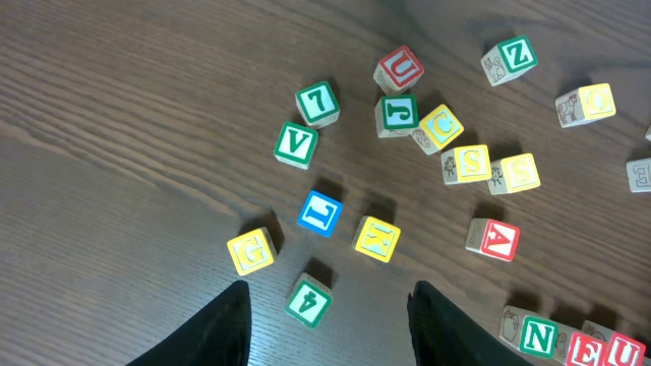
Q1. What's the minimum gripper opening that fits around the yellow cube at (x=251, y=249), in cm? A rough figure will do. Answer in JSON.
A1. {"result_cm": 3}

